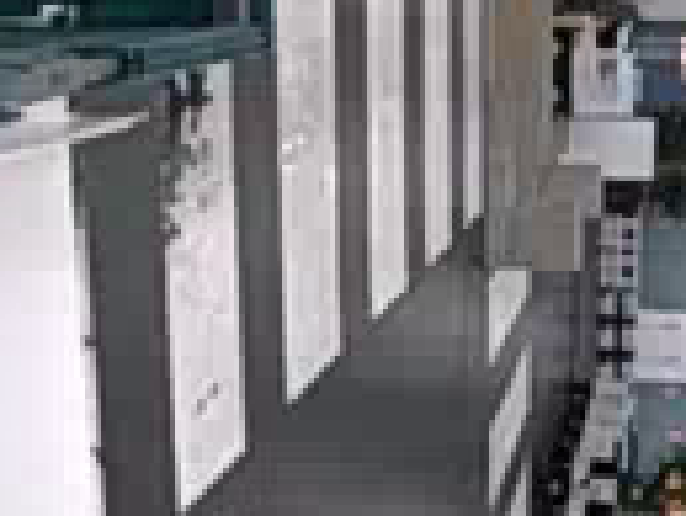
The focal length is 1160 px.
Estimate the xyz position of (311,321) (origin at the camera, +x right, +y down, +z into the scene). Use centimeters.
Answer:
(-8.0, 19.1, 358.1)

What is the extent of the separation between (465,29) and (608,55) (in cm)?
361.0

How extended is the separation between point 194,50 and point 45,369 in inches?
11.20

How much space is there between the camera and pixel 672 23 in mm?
11873

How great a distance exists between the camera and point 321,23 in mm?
3540

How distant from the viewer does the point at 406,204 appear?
4693mm

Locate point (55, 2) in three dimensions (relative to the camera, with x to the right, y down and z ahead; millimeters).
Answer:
(-113, -104, 492)

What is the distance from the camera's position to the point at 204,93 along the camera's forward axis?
2.729 meters

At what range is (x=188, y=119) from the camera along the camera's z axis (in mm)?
2650

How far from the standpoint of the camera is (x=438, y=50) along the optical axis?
5188mm

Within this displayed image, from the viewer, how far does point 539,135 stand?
7483 millimetres

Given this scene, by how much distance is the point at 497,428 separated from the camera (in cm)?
743.5

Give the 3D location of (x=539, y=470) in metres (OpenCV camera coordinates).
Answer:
(1.703, 1.825, 9.820)

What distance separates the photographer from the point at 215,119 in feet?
9.195
